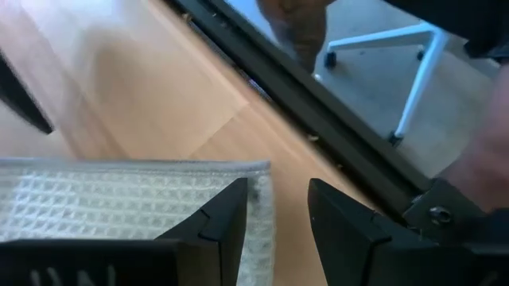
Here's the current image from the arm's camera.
Q: Does the end effector have to travel left to line up with the cloth near x=80, y=199? (Y/N)
A: Y
Q: To aim at the cloth near x=80, y=199, must I shift up or down in what my camera sees?
A: Down, in the image.
Q: what's the forward distance to the cloth near x=80, y=199 from the fingertips along the gripper's axis
A: I'd say 2.0 cm.
